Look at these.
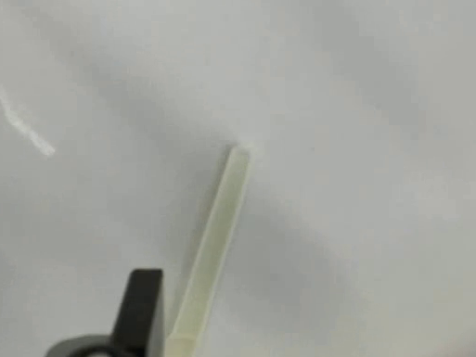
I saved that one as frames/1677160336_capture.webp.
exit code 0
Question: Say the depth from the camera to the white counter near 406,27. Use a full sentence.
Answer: The camera is separated from the white counter near 406,27 by 22 cm.

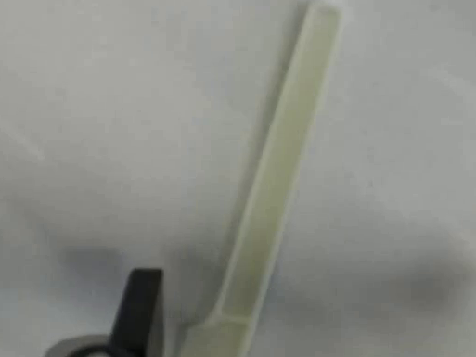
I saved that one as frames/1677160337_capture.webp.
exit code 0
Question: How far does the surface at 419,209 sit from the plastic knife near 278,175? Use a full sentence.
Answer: Between the plastic knife near 278,175 and the surface at 419,209, the distance is 4 cm.

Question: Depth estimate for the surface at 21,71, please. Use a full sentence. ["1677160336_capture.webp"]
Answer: The distance between the camera and the surface at 21,71 comes out to 22 cm.

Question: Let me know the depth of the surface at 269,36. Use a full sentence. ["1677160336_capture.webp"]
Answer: The distance between the camera and the surface at 269,36 comes out to 22 cm.

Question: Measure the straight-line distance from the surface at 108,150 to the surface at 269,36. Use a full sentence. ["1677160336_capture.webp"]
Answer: The direct distance between the surface at 108,150 and the surface at 269,36 works out to 7 cm.

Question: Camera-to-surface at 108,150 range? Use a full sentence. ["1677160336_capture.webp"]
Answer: From the lens, the surface at 108,150 is about 24 cm away.

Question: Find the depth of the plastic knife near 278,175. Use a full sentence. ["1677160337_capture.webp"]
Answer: The distance between the camera and the plastic knife near 278,175 comes out to 17 cm.

